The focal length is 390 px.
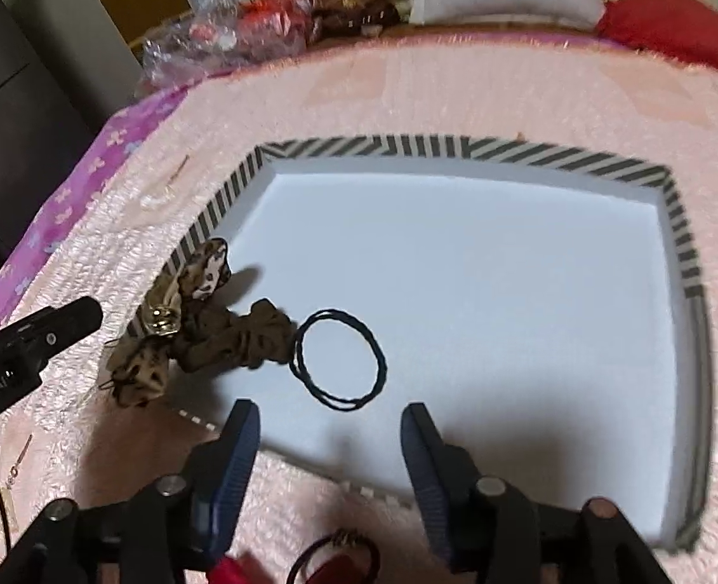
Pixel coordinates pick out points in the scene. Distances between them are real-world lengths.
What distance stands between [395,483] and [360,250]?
0.148 meters

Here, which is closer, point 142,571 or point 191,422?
point 142,571

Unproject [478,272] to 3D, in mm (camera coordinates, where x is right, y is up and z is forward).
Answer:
(71, 12, 222)

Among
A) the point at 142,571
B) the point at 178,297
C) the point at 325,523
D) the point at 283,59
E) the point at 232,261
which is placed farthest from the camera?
the point at 283,59

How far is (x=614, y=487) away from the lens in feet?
0.437

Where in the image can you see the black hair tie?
(338, 359)

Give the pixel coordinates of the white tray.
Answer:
(471, 283)

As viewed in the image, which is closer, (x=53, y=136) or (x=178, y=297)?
(x=178, y=297)

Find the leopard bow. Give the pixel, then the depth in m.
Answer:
(191,328), 0.220 m

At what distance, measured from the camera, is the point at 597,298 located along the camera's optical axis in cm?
19.1

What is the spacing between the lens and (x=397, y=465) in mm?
170

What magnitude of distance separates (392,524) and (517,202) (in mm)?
211

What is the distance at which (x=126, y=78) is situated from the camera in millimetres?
1167

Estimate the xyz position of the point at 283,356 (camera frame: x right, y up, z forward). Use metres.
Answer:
(-0.043, -0.037, 0.216)

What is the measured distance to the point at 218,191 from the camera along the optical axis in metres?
0.286

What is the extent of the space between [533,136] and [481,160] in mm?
88

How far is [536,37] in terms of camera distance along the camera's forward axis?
1.374ft

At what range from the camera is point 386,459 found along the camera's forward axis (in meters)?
0.173

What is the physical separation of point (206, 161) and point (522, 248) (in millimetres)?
366

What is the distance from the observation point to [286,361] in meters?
0.218
